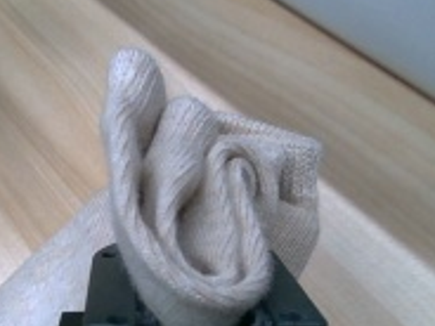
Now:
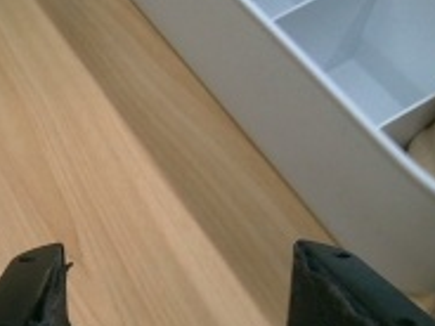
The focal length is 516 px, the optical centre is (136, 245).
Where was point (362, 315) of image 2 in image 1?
on the gripper
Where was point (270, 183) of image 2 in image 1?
[394, 96]
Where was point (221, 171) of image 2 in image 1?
[322, 97]
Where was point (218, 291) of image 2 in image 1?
[361, 251]
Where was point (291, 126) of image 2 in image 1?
out of view
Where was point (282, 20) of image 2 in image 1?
out of view
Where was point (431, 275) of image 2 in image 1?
out of view
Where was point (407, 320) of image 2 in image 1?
on the gripper
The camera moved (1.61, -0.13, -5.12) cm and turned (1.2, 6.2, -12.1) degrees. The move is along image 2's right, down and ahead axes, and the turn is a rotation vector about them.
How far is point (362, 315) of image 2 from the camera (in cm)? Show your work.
Same point in image 1: it moves with the camera, so can't triangulate
Depth ~ 7.2 cm
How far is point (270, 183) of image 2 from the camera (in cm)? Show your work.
Same point in image 1: (394, 96)
Lens distortion: small
Without the rotation = (394, 96) rotated by (-1.2, -6.2, 12.1) degrees = (349, 163)
Disparity in x = 349 - 270 = 79 px
Pixels from centre = 349 - 136 = 213 px
Depth = (focal length * move right - pixels from centre * move ahead) / disparity = (516 * 1.61 - 213 * (-5.12)) / 79 = (830.76 - (-1090.56)) / 79 = 1921.32 / 79 = 24.3 cm
